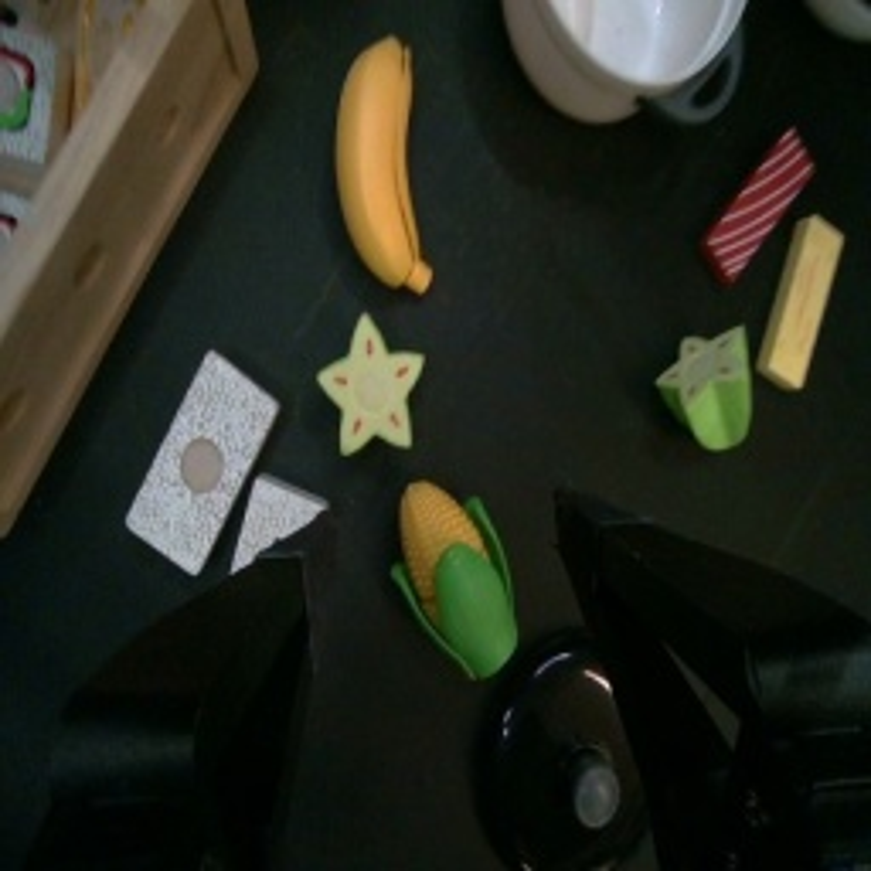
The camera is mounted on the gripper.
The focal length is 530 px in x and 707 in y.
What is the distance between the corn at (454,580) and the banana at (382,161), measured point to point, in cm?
14.8 centimetres

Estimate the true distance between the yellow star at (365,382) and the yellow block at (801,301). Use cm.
26.4 centimetres

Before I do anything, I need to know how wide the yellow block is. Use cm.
3.0 centimetres

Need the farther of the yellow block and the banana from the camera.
the yellow block

